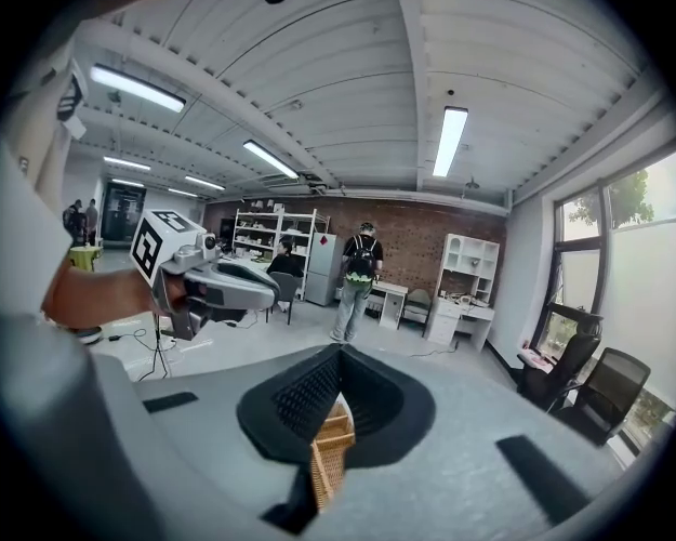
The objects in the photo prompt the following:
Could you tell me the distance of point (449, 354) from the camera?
2.00 metres

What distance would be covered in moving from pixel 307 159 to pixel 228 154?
1823 millimetres

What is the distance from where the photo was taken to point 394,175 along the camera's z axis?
9.327 feet

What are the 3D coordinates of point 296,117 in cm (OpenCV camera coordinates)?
(-54.5, -199.4, 162.3)

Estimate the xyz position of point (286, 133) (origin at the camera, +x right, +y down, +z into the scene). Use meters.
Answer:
(-0.791, -2.057, 1.966)

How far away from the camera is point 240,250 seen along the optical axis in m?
4.26

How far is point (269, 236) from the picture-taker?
13.739 feet

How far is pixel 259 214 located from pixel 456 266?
4.66m

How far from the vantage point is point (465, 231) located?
8.586 ft

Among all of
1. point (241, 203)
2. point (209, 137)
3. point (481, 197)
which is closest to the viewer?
point (209, 137)

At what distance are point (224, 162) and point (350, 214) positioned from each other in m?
3.33

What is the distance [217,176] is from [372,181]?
4.56 m

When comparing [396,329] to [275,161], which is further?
[396,329]

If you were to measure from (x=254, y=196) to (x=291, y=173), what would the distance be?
2.77m

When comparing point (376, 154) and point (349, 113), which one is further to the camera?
point (376, 154)

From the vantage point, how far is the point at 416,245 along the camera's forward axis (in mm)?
3038

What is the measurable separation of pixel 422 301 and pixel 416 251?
977 mm

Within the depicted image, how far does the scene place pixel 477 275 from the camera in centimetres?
235.5

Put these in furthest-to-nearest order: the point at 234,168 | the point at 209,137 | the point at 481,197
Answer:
the point at 234,168, the point at 481,197, the point at 209,137

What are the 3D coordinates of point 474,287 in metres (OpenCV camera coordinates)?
(2.462, 0.319, 2.448)

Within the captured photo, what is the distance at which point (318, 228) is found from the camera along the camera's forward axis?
394.8 cm

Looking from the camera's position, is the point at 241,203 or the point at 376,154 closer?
the point at 376,154

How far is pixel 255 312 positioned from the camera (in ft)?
8.27
